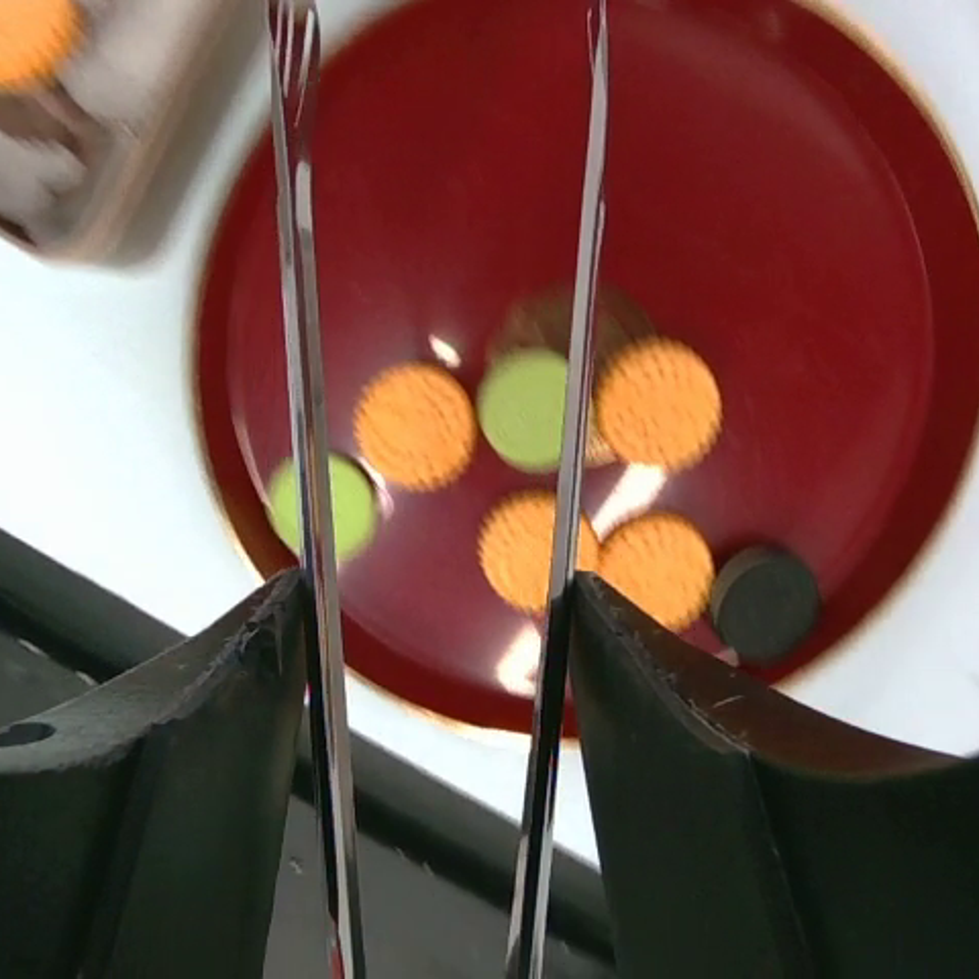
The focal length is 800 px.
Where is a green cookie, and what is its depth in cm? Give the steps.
Pixel: (523, 388)
Edge pixels: (518, 467), (524, 349)
Span in the image = √((524 - 518)² + (467 - 349)²) = 118 px
Physical span ≈ 4.6 cm
Depth = focal length × physical span / span in the image = 800 × 4.6 / 118 = 31.2 cm
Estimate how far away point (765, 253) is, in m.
0.307
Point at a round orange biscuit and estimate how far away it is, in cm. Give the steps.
Pixel: (415, 419)
Edge pixels: (372, 381), (462, 471)
Span in the image = √((462 - 372)² + (471 - 381)²) = 127 px
Physical span ≈ 5.0 cm
Depth = focal length × physical span / span in the image = 800 × 5.0 / 127 = 31.5 cm
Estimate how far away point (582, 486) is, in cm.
32.4
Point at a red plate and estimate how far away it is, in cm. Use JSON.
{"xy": [794, 233], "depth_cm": 30.4}
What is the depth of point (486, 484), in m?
0.328
